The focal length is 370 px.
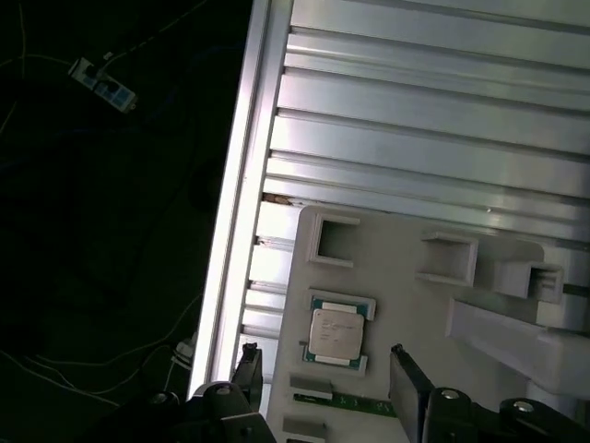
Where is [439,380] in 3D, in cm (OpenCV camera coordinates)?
(12.6, 13.2, 31.4)

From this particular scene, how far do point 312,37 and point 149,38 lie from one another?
3.506 ft

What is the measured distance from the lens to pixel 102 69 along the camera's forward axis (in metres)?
1.17

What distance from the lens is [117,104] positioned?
45.68 inches

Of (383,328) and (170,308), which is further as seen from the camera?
(170,308)

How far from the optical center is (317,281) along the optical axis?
0.32 metres

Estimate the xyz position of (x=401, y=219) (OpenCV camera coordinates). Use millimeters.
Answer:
(96, -8, 322)

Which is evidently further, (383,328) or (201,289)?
(201,289)

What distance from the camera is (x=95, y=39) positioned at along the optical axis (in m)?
1.18

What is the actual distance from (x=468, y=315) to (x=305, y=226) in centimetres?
14.9

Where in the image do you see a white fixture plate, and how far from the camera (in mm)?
(395, 286), 317 mm

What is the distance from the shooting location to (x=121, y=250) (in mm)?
1153

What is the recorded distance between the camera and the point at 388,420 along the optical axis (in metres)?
0.31

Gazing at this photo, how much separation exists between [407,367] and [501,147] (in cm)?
28.0

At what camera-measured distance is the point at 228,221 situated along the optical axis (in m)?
0.33

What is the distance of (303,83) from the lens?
13.27 inches

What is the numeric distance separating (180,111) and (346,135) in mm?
975

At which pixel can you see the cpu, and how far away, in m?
[334, 332], 0.302 m
